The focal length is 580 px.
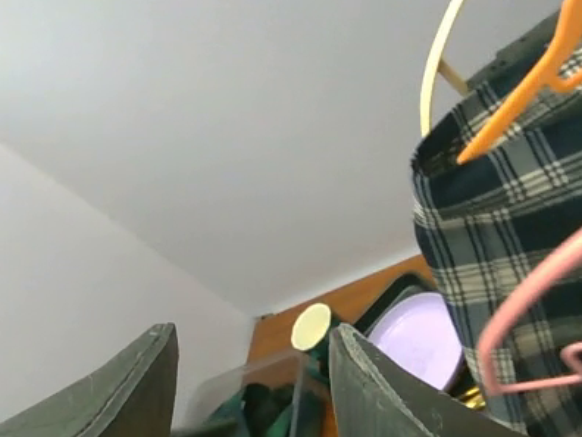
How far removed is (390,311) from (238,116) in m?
0.38

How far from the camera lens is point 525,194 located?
0.38 meters

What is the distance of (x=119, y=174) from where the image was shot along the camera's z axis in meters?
1.01

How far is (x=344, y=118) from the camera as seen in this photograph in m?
0.84

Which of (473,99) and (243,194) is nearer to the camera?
(473,99)

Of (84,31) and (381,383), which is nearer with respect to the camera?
(381,383)

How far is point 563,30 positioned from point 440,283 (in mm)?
191

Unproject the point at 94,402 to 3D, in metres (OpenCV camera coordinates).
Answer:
(-0.031, 0.029, 0.088)

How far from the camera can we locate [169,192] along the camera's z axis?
1.02 metres

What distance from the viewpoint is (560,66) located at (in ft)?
1.16

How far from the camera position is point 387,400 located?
0.09m

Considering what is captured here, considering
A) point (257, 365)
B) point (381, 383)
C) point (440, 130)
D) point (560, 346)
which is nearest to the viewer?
point (381, 383)

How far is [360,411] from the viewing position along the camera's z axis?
102 mm

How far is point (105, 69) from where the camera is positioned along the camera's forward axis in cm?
84.6

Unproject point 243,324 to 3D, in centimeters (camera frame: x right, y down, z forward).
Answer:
(-10.7, 23.6, 127.3)

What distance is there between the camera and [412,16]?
2.348ft

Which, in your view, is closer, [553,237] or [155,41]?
[553,237]

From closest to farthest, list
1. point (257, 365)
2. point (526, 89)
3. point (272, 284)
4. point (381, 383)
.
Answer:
point (381, 383), point (526, 89), point (257, 365), point (272, 284)

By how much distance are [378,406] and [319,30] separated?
709 millimetres

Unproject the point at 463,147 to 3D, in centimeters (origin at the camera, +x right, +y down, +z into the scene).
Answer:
(11.4, -4.6, 39.7)

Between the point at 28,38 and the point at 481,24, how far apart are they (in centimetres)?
61.3

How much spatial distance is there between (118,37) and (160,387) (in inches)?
30.20

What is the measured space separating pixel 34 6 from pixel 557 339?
0.75m
